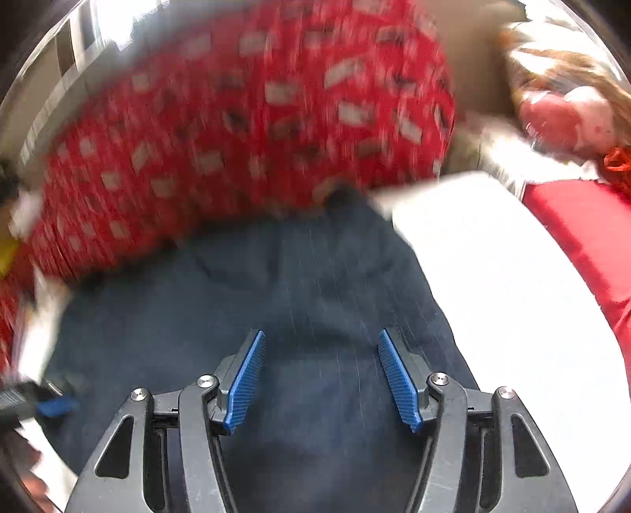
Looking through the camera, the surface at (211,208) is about 35.8 cm away.
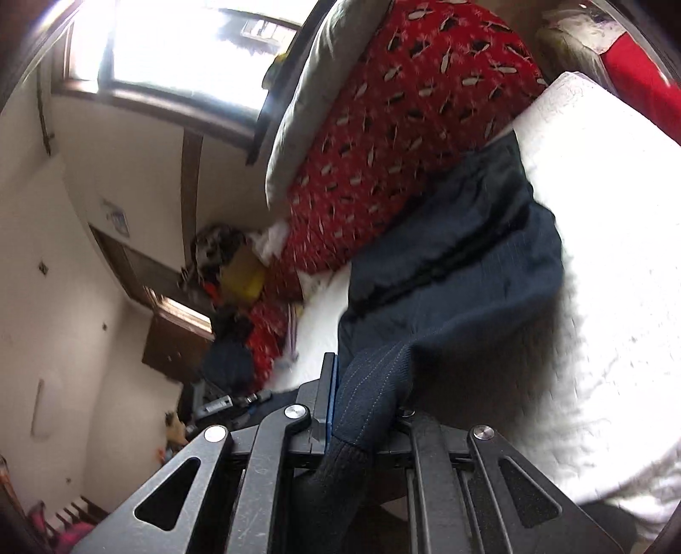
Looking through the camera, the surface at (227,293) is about 117.9 cm away.
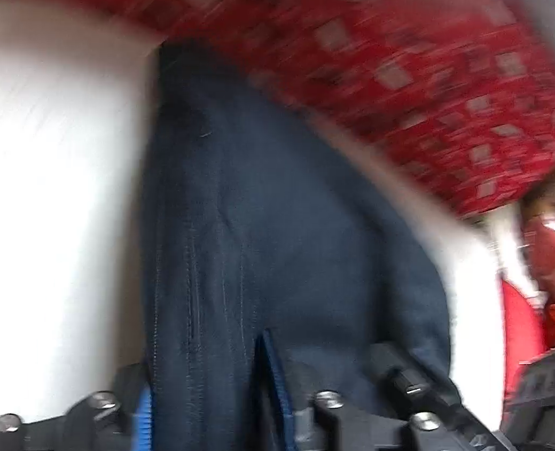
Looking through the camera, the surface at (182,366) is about 9.1 cm away.
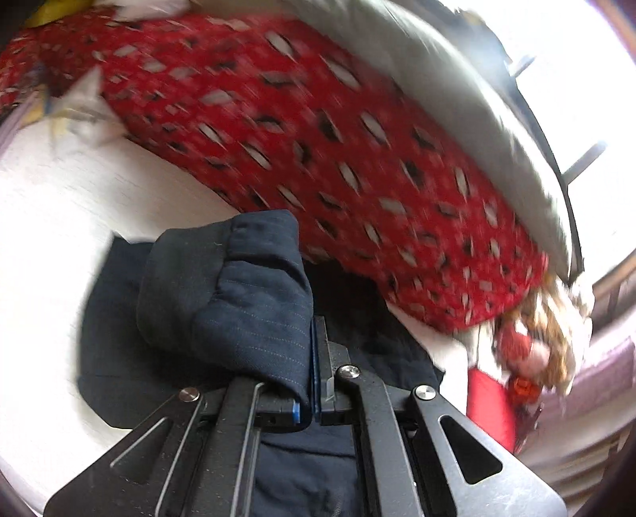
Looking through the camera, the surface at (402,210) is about 33.9 cm away.
